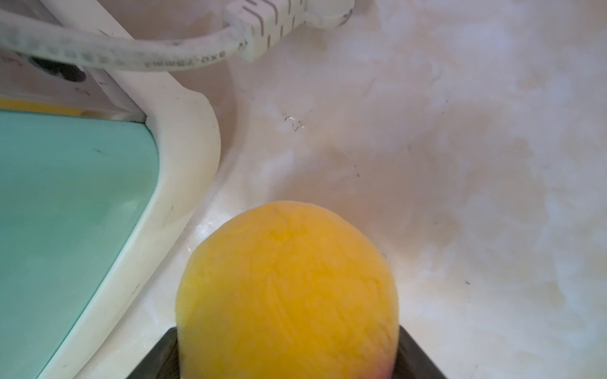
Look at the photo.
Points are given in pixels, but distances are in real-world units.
Q1. How far from the point at x=140, y=142 is the point at x=402, y=147? Reply in plain English.
A1. About 100 mm apart.

Q2. Would you say the point at x=12, y=210 lies more than 200 mm from where the camera is? Reply YES or NO.
A2. NO

Q3. Give the 3D distance separating the point at x=12, y=210 and the point at x=590, y=357. Reply in plain English.
A3. It's about 202 mm.

Q4. Okay, the point at x=188, y=301 versus the point at x=590, y=357: which one's closer to the camera? Reply in plain English.
A4. The point at x=188, y=301 is closer.

Q5. So how far away from us is the point at x=371, y=56 in this picture? Reply in plain English.
A5. I'd estimate 116 mm.

